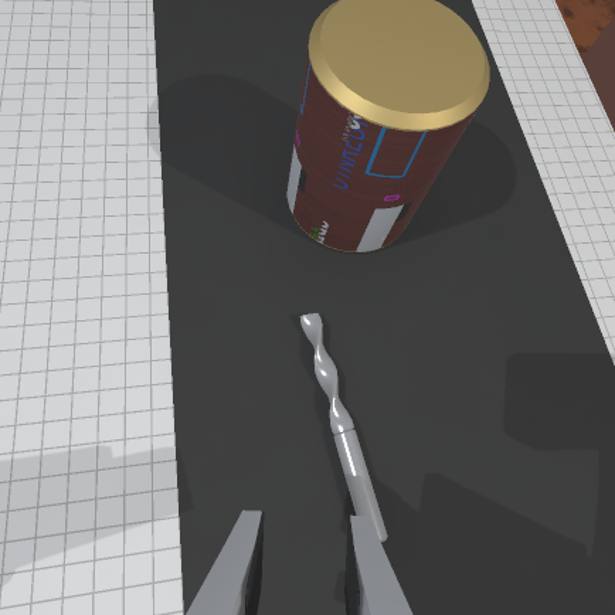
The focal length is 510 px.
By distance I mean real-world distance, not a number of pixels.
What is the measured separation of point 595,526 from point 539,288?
0.402 ft

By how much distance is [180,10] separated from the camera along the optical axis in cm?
33.2

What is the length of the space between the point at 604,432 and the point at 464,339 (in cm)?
8.4

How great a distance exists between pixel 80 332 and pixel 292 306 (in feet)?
0.347

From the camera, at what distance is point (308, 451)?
24.3 cm

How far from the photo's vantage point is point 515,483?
249 millimetres

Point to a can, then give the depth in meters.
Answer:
(380, 114), 0.181 meters

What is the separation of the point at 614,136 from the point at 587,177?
4.6cm

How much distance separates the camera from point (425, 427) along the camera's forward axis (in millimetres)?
254

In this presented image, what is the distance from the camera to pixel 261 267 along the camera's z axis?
10.75 inches

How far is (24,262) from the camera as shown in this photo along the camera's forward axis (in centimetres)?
25.9

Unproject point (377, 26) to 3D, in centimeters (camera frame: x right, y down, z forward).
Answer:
(2.8, -11.2, 19.5)

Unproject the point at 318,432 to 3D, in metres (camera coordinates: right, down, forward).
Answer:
(0.005, 0.060, 0.246)

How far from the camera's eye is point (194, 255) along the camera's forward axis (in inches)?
10.65

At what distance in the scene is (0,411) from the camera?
0.765ft
